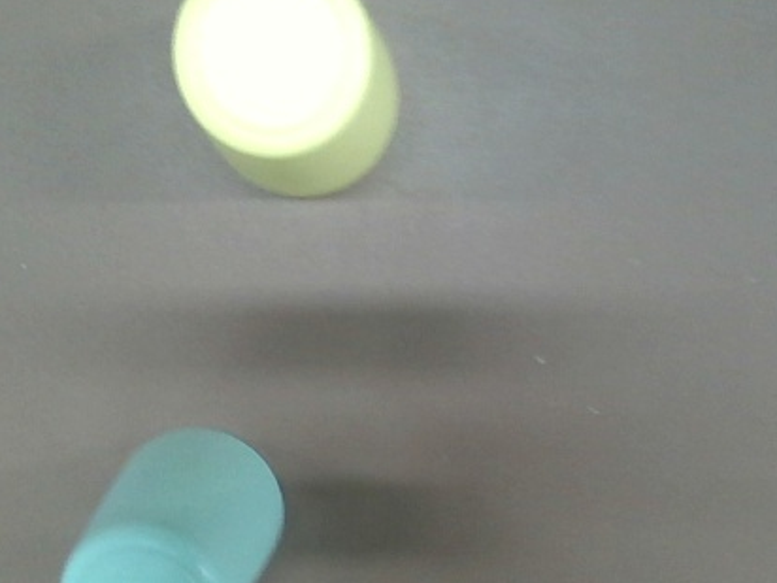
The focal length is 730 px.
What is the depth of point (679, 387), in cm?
30.7
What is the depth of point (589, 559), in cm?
32.4
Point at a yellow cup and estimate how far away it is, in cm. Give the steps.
Location: (281, 65)
Edges: (200, 124), (370, 22)
Span in the image = √((370 − 200)² + (124 − 22)²) = 198 px
Actual span ≈ 5.6 cm
Distance from the camera = focal length × actual span ÷ span in the image = 730 × 5.6 ÷ 198 = 20.6 cm
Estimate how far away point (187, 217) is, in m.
0.296
